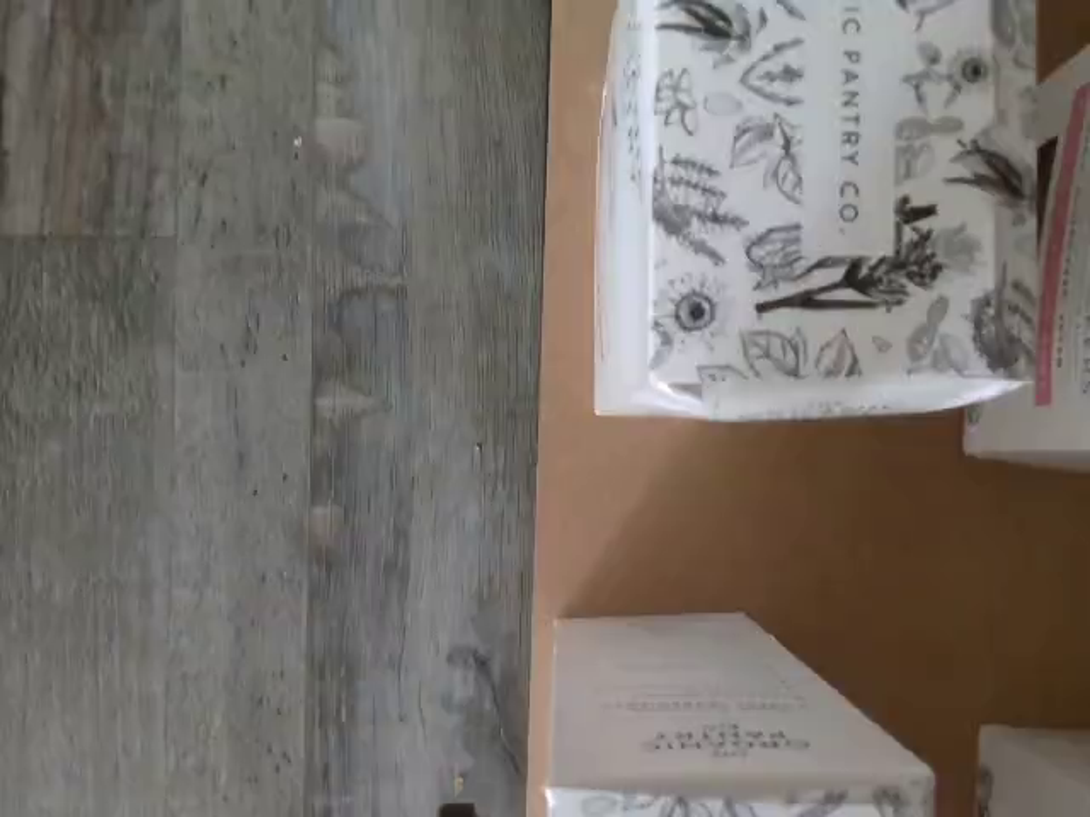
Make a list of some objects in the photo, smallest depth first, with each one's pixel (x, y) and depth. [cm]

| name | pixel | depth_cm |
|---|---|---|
| white floral box | [808, 208] | 16.7 |
| white floral box | [688, 715] | 20.8 |
| white floral box | [1022, 771] | 31.4 |
| brown cardboard sheet | [944, 593] | 35.0 |

